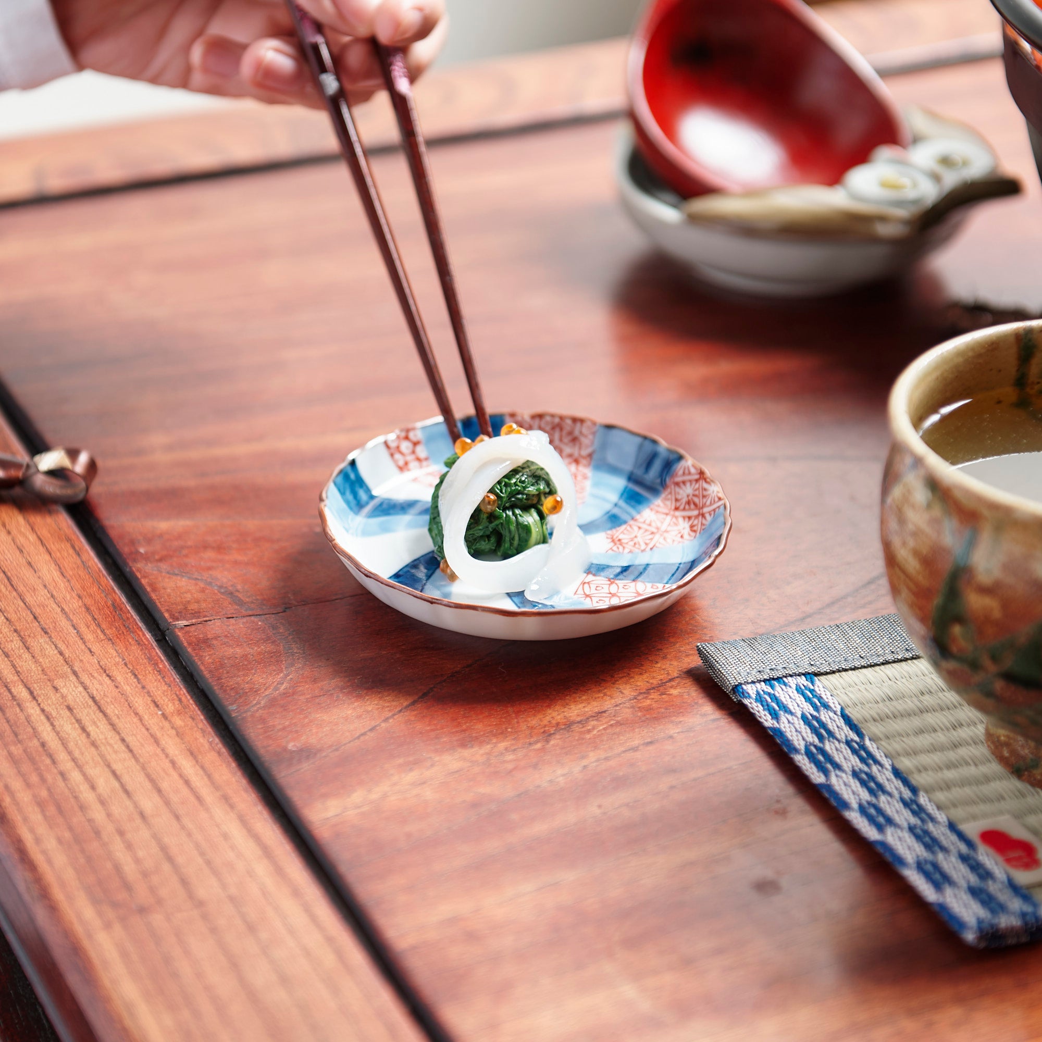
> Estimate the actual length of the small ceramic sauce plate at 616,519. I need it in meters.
~0.107 meters
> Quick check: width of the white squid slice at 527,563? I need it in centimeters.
~3.5 centimeters
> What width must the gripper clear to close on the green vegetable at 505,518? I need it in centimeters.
~3.4 centimeters
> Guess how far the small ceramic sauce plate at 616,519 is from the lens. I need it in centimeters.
~43.7 centimeters
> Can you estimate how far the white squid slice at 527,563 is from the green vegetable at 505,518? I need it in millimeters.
~14 millimeters
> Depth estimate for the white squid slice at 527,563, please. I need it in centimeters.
~40.5 centimeters
